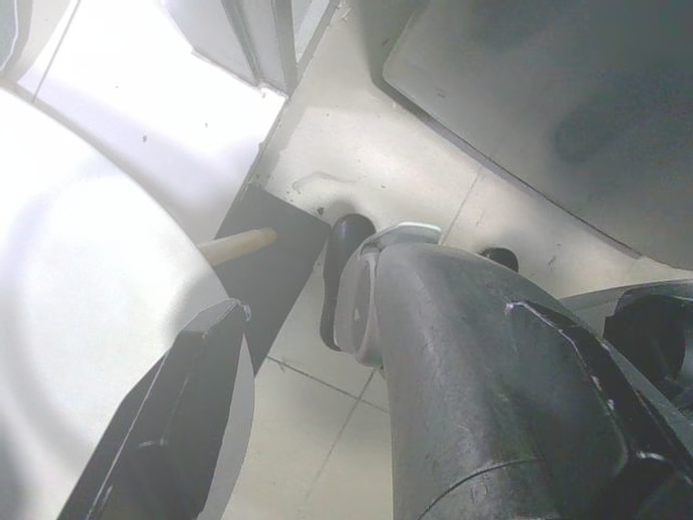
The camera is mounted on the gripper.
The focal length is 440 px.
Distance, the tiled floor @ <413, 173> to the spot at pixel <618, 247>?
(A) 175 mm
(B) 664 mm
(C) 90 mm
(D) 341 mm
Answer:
D
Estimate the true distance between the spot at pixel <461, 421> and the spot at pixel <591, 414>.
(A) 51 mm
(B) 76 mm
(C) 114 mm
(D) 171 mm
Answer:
A
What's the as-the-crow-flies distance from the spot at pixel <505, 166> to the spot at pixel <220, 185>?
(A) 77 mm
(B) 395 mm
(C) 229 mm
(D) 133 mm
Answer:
B
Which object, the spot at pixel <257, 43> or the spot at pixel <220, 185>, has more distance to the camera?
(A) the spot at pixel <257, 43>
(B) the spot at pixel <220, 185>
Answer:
B
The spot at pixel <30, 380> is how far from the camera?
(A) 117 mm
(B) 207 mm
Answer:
B
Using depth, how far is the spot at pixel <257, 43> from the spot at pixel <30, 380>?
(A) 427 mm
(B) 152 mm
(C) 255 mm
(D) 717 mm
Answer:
A
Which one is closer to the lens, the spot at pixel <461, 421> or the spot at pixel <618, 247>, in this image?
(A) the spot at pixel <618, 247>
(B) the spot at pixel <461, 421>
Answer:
B
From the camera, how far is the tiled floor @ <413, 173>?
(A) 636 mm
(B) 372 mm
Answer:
A
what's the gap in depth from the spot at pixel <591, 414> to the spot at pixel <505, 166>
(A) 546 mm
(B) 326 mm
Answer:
A
